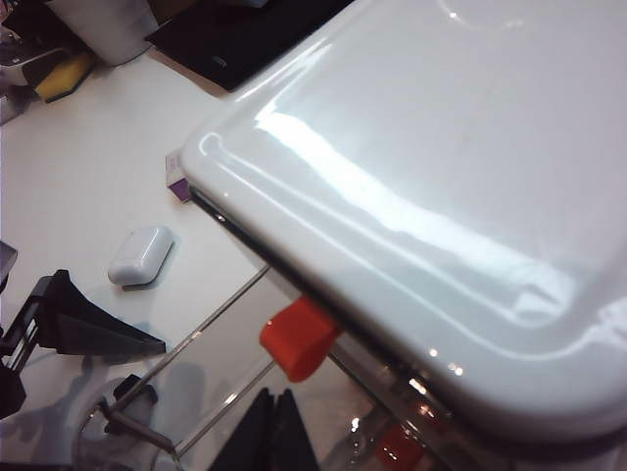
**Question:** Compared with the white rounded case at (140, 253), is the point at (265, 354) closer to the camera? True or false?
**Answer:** True

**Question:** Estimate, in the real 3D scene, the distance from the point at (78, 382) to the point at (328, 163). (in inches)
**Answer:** 12.0 in

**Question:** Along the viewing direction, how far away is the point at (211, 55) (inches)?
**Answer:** 23.5 in

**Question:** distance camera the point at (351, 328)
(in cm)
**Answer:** 8.5 cm

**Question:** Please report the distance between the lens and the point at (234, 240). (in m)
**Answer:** 0.362 m

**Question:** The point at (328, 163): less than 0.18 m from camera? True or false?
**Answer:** True

